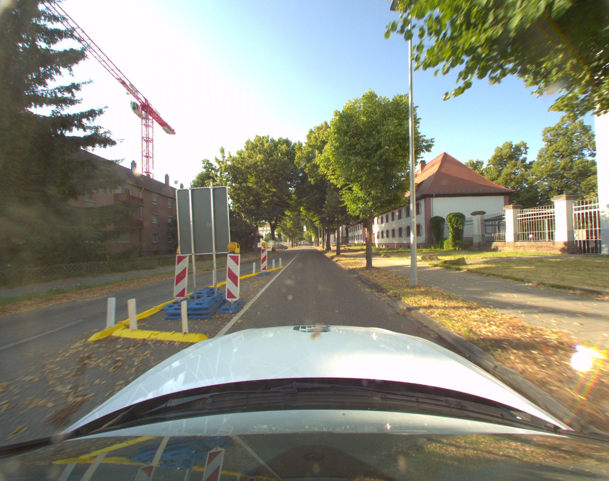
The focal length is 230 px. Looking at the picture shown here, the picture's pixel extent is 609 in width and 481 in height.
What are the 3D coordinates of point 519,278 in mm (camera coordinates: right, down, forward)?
(6339, 1176, 6868)

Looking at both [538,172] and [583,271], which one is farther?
[538,172]

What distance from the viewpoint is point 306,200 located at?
1317 inches

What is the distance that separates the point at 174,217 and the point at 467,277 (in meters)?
35.4

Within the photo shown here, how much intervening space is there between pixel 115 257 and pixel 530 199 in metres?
48.2

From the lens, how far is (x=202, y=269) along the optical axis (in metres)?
14.3

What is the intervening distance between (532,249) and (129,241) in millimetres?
39477

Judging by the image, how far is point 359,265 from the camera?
12897mm

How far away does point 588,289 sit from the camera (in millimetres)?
5175

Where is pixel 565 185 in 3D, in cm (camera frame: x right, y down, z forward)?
(3371, -692, 2988)

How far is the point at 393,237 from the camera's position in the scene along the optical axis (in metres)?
41.3

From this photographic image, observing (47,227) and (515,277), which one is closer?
(515,277)

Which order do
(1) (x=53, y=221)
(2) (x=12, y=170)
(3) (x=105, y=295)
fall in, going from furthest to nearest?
(1) (x=53, y=221), (2) (x=12, y=170), (3) (x=105, y=295)

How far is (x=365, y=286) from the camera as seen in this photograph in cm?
795

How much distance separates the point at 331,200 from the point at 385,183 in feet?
38.2

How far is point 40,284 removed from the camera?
8907mm

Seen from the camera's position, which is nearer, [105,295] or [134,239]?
[105,295]

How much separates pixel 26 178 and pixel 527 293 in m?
19.4

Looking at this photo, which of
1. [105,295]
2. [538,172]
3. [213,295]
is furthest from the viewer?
[538,172]

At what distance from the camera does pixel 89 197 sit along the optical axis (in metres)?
12.5

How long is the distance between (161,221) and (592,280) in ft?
135

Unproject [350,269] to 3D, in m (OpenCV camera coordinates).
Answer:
(2.19, 1.59, 11.94)

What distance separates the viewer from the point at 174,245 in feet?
122
